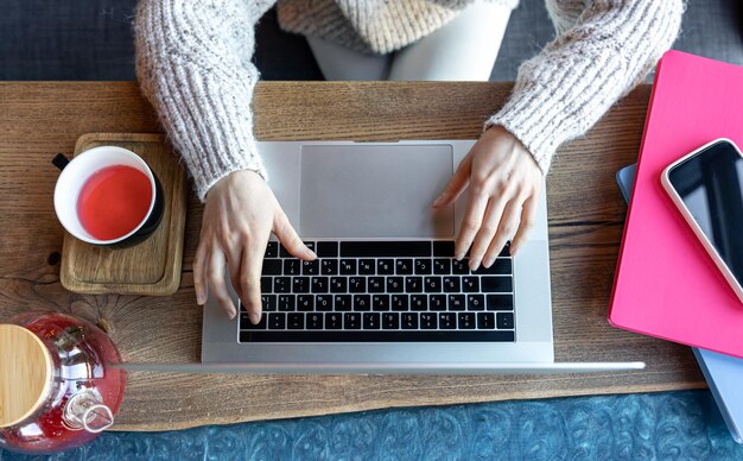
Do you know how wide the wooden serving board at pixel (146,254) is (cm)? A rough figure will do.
roughly 12 centimetres
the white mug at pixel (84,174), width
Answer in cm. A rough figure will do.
Around 9 centimetres across.
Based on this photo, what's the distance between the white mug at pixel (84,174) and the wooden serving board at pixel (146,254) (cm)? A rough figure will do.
approx 10 centimetres
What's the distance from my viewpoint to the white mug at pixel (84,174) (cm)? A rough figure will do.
Estimated at 81 centimetres.
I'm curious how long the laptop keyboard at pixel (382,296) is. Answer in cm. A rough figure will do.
I make the laptop keyboard at pixel (382,296) about 26 centimetres.
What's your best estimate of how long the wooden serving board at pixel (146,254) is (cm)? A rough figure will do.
around 16 centimetres
